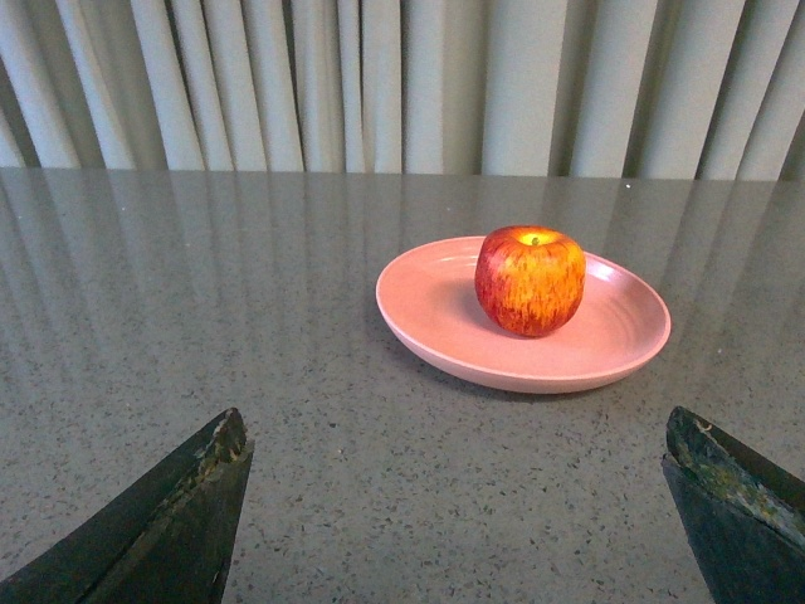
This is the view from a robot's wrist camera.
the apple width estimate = 6.9 centimetres
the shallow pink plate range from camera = 34.1 centimetres
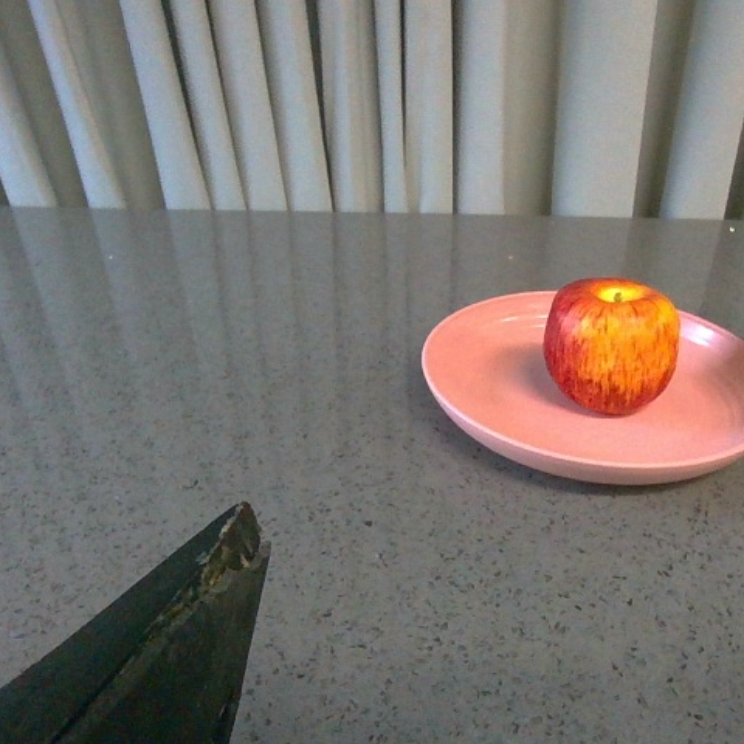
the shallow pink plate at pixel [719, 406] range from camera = 33.8 centimetres
